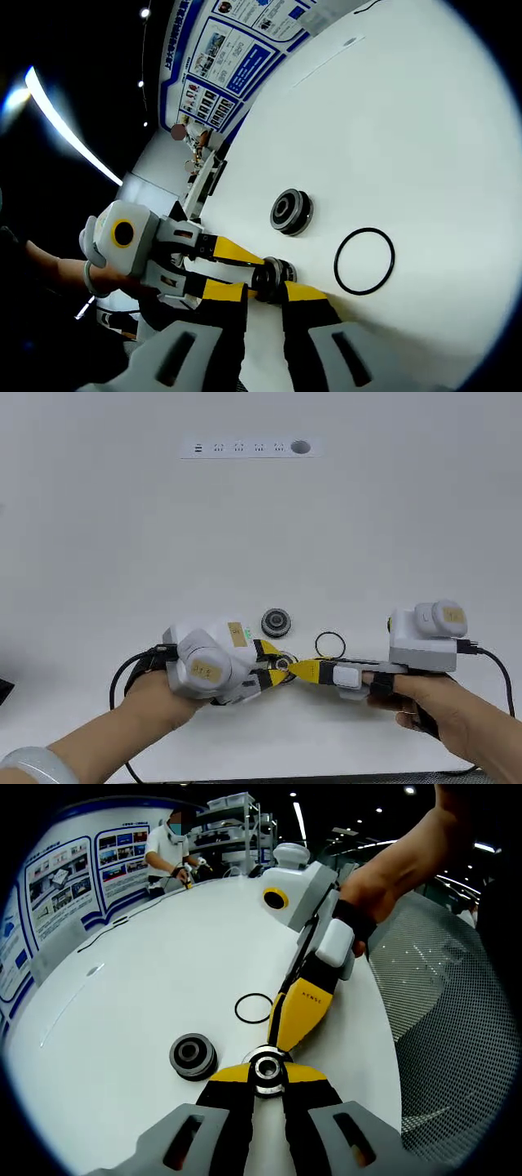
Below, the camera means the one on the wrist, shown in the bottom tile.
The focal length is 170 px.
Tell me the distance from the viewpoint to the point at <299, 1070>.
Options: 136 mm | 44 mm | 64 mm | 93 mm
Answer: 93 mm
How far is the point at <333, 1039> from me, looking through this camera?
Options: 158 mm | 286 mm | 516 mm
Answer: 158 mm
Which sits further from the lens, the point at <312, 1056> or the point at <289, 1075>?
Options: the point at <312, 1056> | the point at <289, 1075>
Answer: the point at <312, 1056>
